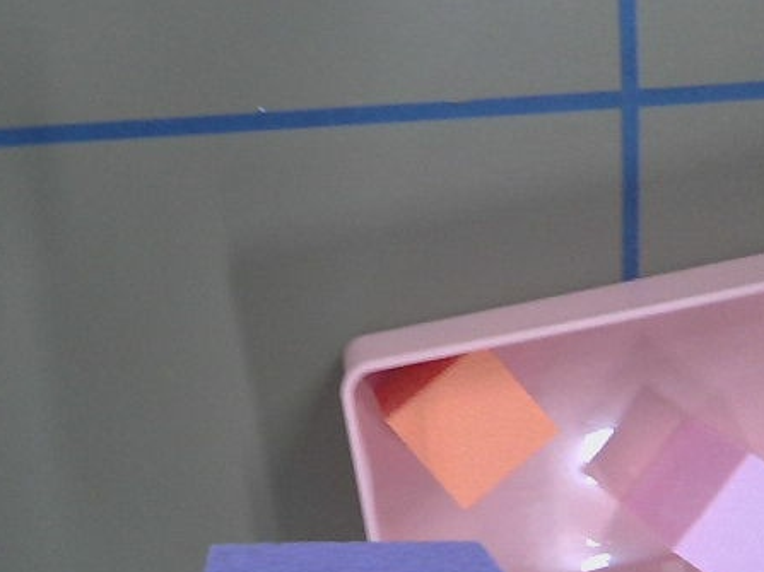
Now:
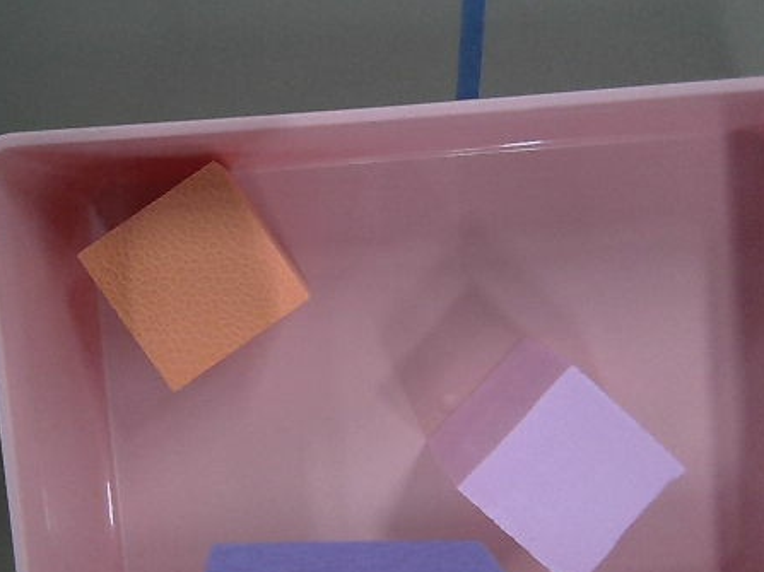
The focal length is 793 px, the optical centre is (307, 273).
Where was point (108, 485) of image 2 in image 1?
out of view
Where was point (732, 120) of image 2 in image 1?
out of view
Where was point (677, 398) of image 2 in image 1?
out of view
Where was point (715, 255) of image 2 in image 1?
out of view
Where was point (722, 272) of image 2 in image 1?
out of view
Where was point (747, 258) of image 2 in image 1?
out of view
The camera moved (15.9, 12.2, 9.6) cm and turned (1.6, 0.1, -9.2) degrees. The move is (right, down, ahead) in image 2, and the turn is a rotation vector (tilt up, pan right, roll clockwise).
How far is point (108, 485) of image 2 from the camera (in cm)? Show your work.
In image 1: out of view, so can't triangulate
Depth ~ 34.6 cm
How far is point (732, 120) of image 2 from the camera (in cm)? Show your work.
In image 1: out of view, so can't triangulate
Depth ~ 31.8 cm
